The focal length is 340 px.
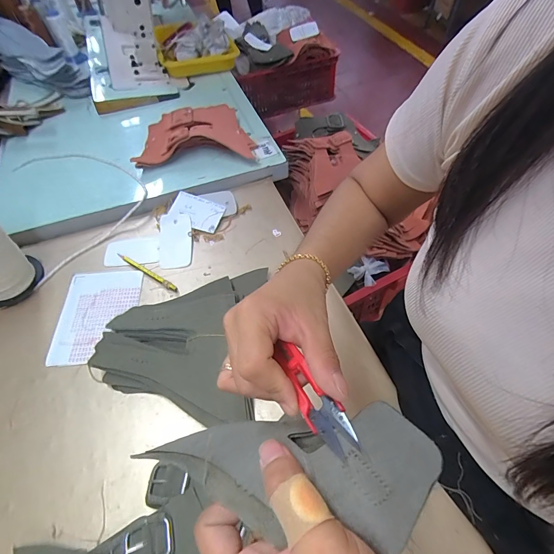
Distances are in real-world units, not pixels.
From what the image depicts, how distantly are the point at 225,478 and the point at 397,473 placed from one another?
88 millimetres

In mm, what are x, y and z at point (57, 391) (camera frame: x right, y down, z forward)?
(-286, 149, 439)

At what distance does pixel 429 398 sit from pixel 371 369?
77 mm

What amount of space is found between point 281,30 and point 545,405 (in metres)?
1.495

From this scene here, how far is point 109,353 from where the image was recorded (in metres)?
0.417

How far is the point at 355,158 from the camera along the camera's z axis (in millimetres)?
767

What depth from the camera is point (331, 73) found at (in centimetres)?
135.5

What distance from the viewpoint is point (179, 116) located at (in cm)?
66.9

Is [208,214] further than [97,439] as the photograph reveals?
Yes

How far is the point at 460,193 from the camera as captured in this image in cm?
22.0

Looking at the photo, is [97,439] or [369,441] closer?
[369,441]

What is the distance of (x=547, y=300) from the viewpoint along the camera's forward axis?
0.620 ft

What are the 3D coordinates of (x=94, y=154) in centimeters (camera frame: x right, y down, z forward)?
(-36.5, -24.5, 67.2)

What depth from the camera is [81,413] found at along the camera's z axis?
1.387 feet

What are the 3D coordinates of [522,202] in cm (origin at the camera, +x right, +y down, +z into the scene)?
(14.5, -4.4, 20.0)

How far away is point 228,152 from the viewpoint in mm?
653

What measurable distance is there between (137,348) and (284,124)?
1283mm

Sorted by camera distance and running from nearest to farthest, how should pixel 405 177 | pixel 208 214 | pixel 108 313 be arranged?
pixel 405 177 → pixel 108 313 → pixel 208 214

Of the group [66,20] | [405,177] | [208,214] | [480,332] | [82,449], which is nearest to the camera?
[480,332]

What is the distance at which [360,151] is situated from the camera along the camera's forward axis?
937 mm

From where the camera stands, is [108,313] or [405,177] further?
[108,313]

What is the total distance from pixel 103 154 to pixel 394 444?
0.721m

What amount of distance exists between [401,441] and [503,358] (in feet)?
0.324
